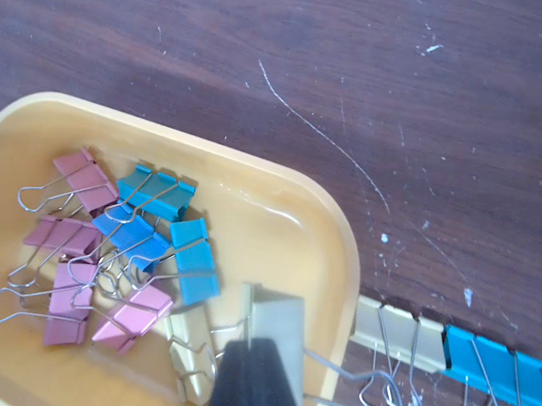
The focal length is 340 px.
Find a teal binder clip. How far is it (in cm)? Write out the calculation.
Pixel: (150, 192)
Endpoints: (117, 181), (188, 203)
Apparent size = sqrt((188 - 117)^2 + (203 - 181)^2) = 74 px
Actual size: about 5.6 cm
Distance = focal length * actual size / apparent size = 340 * 5.6 / 74 = 25.7 cm
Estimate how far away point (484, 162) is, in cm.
23.0
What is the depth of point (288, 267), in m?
0.23
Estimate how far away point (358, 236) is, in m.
0.23
